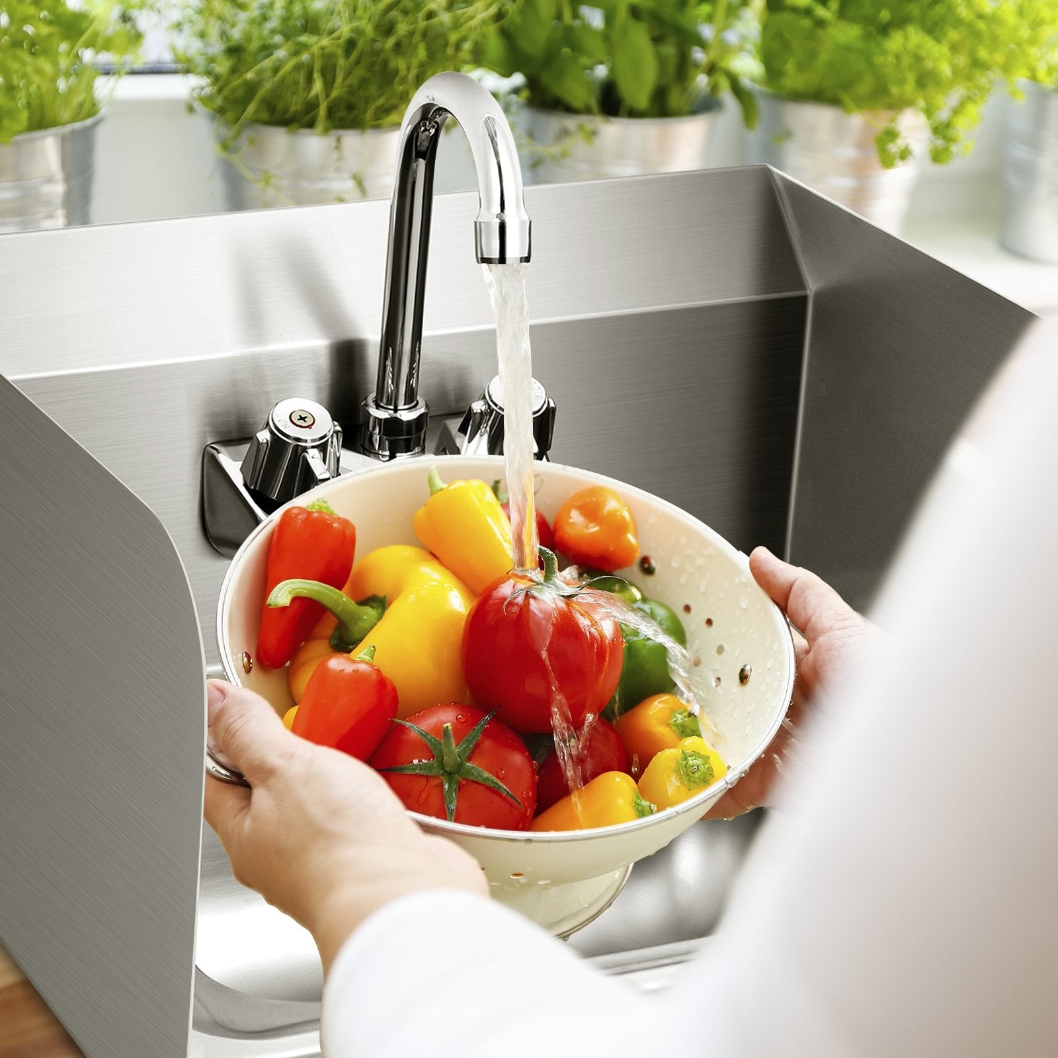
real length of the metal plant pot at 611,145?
approximately 12.5 cm
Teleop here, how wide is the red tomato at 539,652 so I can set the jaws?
approximately 7.4 cm
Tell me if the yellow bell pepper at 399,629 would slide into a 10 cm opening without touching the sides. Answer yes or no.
yes
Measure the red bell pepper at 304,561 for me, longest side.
approximately 8.2 cm
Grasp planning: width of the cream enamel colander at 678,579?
approximately 26.8 cm
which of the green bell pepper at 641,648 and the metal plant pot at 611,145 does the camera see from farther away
the metal plant pot
